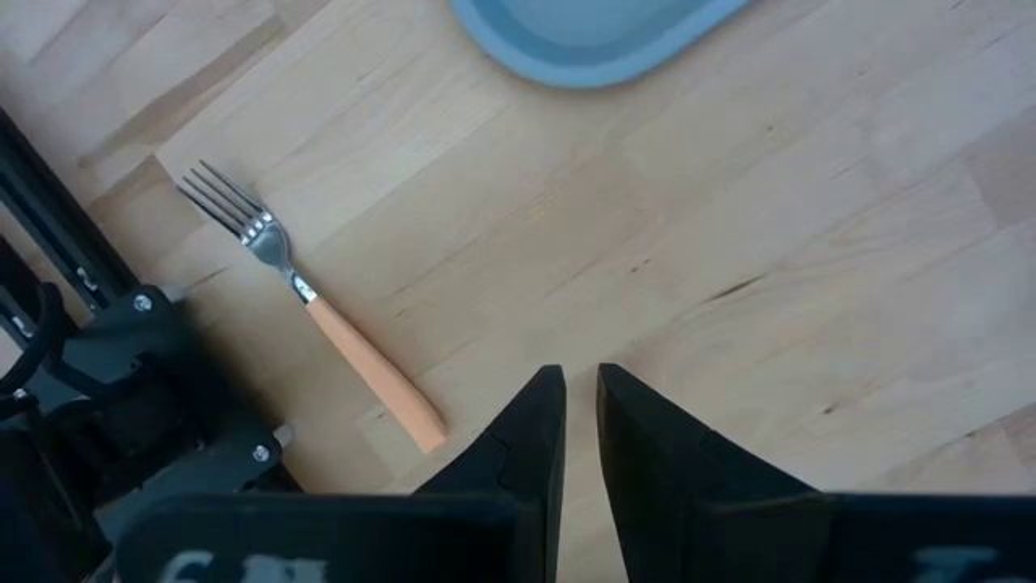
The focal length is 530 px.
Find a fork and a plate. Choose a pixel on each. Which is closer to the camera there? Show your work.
Fork: pixel (220, 196), depth ≈ 28.8 cm
Plate: pixel (573, 42), depth ≈ 25.3 cm
Compare the depths: 25.3 < 28.8
Closer: plate
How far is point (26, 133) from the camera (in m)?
0.291
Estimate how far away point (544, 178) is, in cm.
27.2
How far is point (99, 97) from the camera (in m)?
0.283
